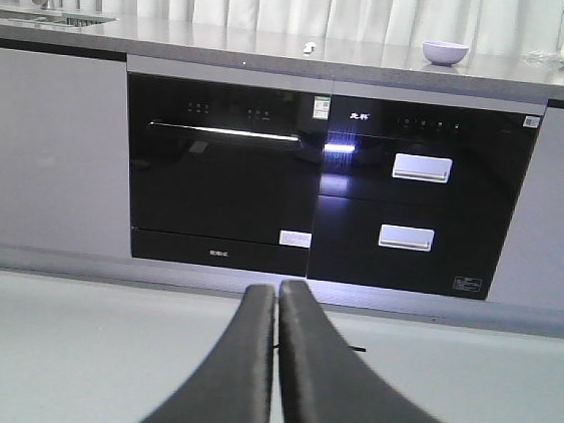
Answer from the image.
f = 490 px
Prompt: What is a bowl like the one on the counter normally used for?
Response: Holding food

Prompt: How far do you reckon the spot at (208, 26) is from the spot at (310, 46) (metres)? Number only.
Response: 0.5

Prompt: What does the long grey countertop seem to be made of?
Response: It looks like it is made of speckled stone or a stone-like material.

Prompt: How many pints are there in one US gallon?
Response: There are 8 pints in one US gallon.

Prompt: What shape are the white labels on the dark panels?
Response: The white labels are rectangular.

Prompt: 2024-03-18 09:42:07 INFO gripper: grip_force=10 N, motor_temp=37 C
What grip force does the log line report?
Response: The log line reports a grip force of 10 N.

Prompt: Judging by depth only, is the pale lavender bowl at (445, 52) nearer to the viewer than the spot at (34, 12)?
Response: yes

